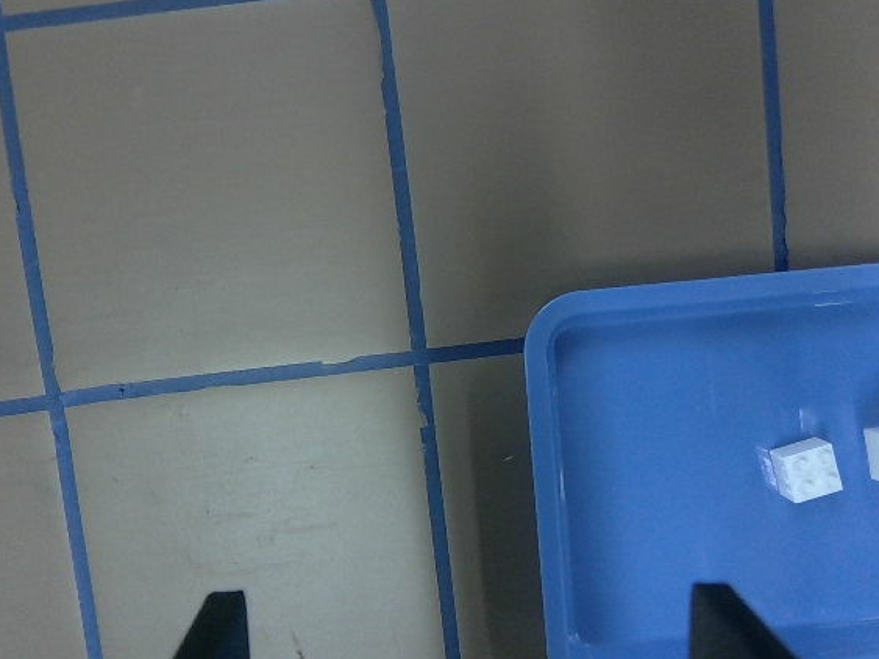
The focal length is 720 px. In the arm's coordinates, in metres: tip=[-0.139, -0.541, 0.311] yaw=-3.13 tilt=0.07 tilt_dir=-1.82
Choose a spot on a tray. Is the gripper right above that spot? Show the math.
Tray: pixel (664, 386)
Going straight down, the gripper lands at: (421, 409)
Gap right in the picture ~ 0.160 m
Gap up in the picture ~ 0.012 m
Picture right, in the arm's axes = (cos(yaw), sin(yaw)) = (cos(-3.13), sin(-3.13)) = (-1.000, -0.012)
Picture up, in the arm's axes = (-sin(yaw), cos(yaw)) = (0.012, -1.000)
Move = gap right * picture right + gap up * picture up = 0.160 * (-1.000, -0.012) + 0.012 * (0.012, -1.000) = (-0.160, -0.014) m
Target = tip + move = (-0.139, -0.541) + (-0.160, -0.014) = (-0.299, -0.555) m
Length of the move = sqrt((-0.160)**2 + (-0.014)**2) = 0.161 m
Lined up (within 0.02 m)? 0.161 >= 0.02, so no
